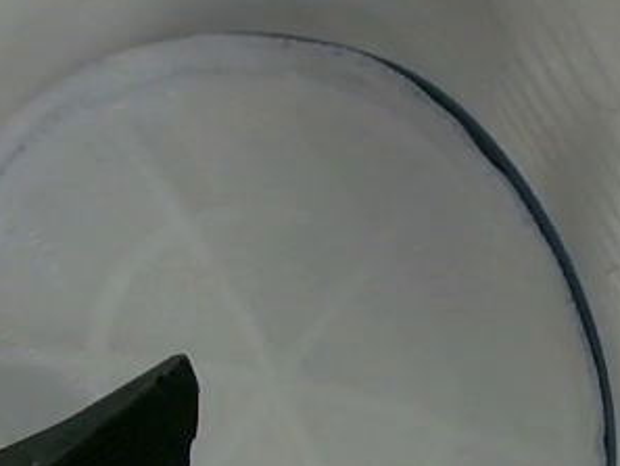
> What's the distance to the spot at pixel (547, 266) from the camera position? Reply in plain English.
I'd say 187mm.
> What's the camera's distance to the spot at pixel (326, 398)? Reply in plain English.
The camera is 203mm from the spot at pixel (326, 398).
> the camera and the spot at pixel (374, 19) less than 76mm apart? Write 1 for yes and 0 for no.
0
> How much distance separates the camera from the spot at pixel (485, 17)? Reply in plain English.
Around 179mm.
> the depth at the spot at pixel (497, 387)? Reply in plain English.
It's roughly 195mm from the lens.
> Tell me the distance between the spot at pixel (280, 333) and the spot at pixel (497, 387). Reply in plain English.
About 55mm.
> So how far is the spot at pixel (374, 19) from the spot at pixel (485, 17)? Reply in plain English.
Just about 25mm.
